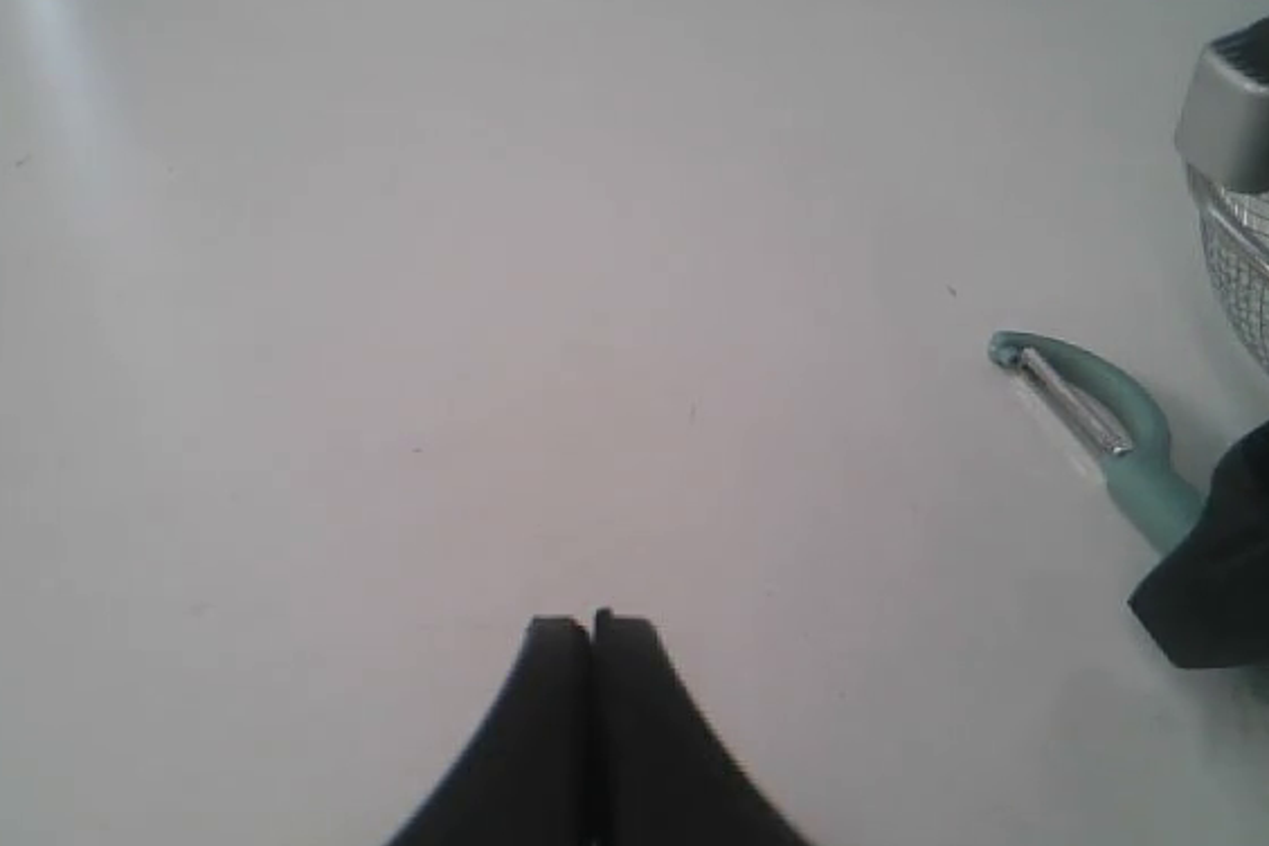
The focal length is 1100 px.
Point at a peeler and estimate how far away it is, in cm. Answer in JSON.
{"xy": [1157, 500], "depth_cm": 31.5}
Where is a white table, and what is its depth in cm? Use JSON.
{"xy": [311, 250], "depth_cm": 40.6}
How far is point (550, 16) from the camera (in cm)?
58.3
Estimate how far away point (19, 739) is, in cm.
25.3
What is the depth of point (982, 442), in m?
0.344
